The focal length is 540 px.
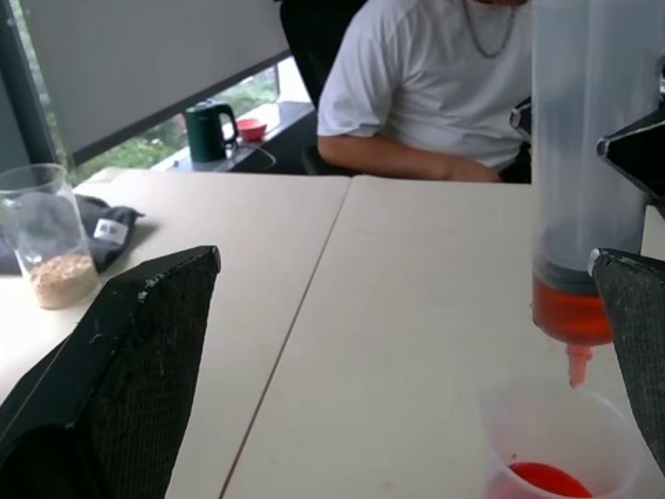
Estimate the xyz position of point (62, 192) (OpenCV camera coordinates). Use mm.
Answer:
(-234, -49, 473)

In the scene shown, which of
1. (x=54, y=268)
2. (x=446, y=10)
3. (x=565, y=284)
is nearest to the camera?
(x=565, y=284)

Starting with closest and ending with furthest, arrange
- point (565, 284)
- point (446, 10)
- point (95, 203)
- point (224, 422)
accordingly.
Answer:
point (565, 284)
point (224, 422)
point (95, 203)
point (446, 10)

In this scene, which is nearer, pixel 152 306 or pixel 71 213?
pixel 152 306

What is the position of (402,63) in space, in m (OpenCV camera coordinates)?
(0.123, -0.327, 0.934)

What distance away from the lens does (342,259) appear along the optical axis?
1.814 ft

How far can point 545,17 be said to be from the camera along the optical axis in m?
0.16

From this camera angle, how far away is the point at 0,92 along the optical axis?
87.1 cm

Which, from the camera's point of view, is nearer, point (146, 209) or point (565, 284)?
point (565, 284)

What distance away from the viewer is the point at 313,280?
1.715ft

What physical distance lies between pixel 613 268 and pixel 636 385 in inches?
0.78

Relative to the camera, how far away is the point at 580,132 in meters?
0.16

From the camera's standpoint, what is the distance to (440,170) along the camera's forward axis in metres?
0.97

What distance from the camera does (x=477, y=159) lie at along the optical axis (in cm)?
104.1

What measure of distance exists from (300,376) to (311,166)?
27.79 inches

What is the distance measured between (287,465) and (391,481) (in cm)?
6.6

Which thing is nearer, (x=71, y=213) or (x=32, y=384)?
(x=32, y=384)

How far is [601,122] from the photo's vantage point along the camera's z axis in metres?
0.16

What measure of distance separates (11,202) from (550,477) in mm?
442

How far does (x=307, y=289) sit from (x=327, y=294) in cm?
1.9

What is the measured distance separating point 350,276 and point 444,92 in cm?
56.8

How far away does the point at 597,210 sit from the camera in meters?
0.17

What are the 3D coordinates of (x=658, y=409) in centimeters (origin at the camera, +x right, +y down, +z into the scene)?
(4.8, 2.4, 7.9)
